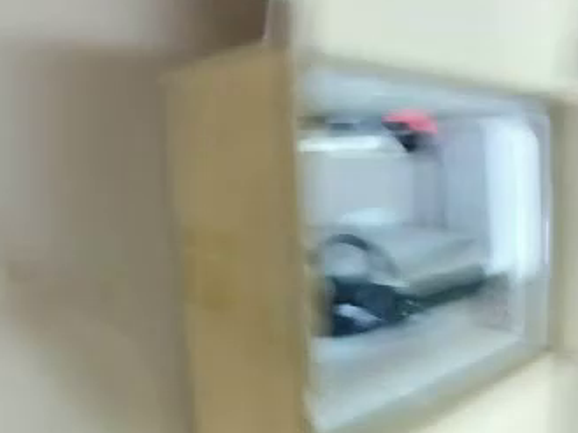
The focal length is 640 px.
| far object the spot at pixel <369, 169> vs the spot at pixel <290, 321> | spot at pixel <369, 169> |
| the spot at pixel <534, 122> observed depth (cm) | 60 |
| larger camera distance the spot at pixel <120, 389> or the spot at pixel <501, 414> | spot at pixel <501, 414> |
